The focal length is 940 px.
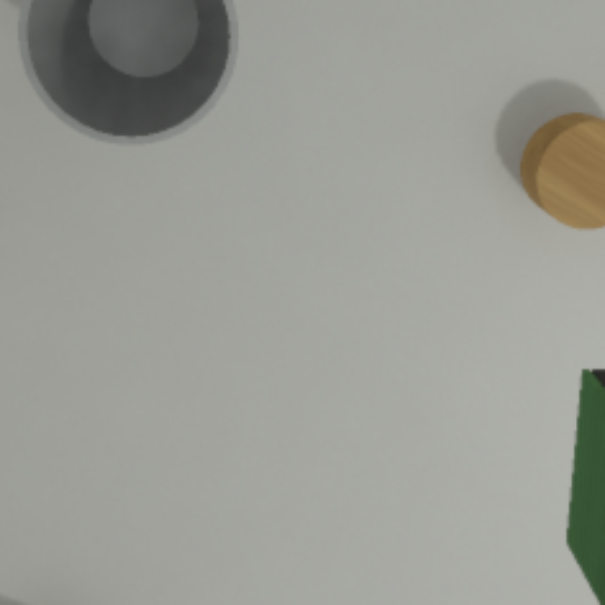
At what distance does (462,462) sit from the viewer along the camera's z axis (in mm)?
471

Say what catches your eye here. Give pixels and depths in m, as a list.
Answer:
- cup (129, 34): 0.379 m
- cylinder (583, 170): 0.403 m

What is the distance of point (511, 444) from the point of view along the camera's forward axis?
0.470 meters

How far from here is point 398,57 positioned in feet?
1.308

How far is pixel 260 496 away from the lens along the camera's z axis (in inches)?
18.37

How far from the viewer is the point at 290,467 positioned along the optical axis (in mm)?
463

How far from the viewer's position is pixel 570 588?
1.648 ft

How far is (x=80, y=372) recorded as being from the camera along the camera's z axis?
43.5 centimetres

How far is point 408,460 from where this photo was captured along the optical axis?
1.535 ft
